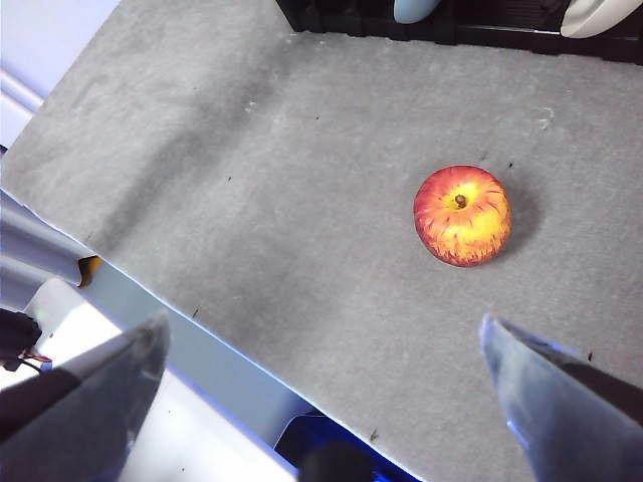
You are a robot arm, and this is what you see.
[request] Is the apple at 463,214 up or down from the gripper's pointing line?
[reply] Move the gripper down.
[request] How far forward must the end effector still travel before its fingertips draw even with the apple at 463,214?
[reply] Looks like 7 in.
